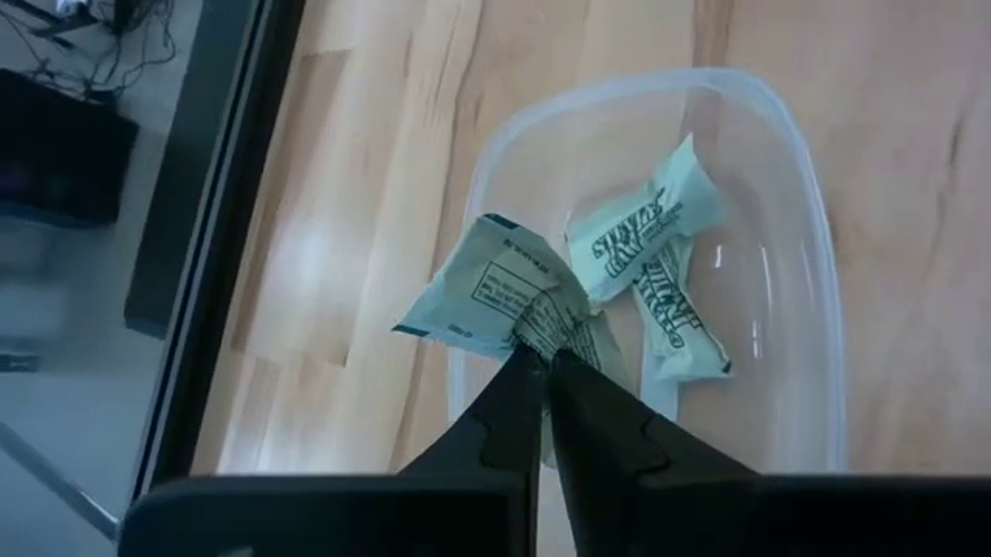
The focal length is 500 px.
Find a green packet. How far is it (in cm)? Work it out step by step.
Location: (686, 347)
Edge pixels: (662, 248), (686, 380)
Apparent size = √((686 − 662)² + (380 − 248)²) = 134 px
Actual size ≈ 4.2 cm
Depth = focal length × actual size ÷ apparent size = 500 × 4.2 ÷ 134 = 15.7 cm
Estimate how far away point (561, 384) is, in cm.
8.9
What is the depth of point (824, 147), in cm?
15.4
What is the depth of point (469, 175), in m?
0.217
